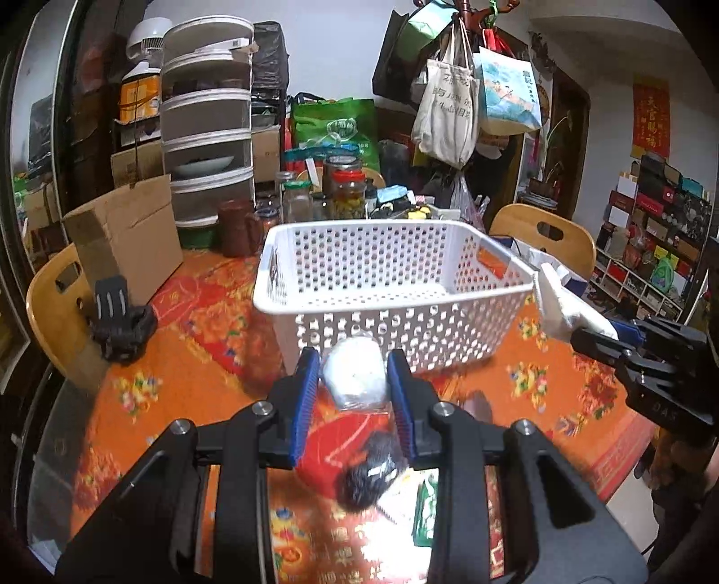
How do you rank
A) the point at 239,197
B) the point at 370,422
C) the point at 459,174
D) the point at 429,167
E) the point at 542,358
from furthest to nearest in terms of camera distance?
the point at 429,167 > the point at 459,174 > the point at 239,197 > the point at 542,358 > the point at 370,422

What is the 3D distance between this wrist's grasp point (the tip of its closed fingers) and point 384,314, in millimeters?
98

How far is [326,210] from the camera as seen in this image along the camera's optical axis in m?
0.630

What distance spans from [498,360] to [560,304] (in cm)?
20.0

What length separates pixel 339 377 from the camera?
11.1 centimetres

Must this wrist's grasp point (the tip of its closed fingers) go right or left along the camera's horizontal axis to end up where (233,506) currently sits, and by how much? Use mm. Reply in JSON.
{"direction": "left", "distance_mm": 24}

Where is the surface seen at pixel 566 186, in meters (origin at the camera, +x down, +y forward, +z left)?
(-1.073, 2.194, -2.348)

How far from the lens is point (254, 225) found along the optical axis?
543 mm

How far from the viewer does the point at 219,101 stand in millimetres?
453

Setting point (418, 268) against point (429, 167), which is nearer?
point (418, 268)

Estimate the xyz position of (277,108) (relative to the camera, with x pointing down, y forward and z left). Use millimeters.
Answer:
(-680, 883, 289)

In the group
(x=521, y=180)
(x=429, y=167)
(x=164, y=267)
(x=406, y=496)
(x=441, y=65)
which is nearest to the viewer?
(x=406, y=496)

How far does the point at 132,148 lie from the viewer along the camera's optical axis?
28.84 inches

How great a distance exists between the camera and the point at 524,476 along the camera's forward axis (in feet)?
0.145

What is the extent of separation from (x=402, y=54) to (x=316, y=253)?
901 millimetres

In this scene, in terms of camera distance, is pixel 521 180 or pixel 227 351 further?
pixel 521 180

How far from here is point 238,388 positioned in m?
0.280

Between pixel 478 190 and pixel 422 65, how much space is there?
0.568m

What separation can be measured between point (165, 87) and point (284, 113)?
61.3 cm

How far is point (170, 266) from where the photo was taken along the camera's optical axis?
0.478 meters

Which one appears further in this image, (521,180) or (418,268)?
(521,180)

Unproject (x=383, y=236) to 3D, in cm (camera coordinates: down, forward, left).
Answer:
(-7.2, 41.2, -4.8)

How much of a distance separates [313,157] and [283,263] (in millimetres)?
848

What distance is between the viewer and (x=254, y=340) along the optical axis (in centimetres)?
35.0

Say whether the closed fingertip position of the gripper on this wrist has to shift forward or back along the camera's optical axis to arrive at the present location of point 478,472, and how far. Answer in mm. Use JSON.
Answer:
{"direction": "back", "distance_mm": 83}

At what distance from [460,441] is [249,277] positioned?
0.482 m

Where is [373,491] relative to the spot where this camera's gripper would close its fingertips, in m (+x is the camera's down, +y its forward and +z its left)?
(0.120, 0.033, -0.016)
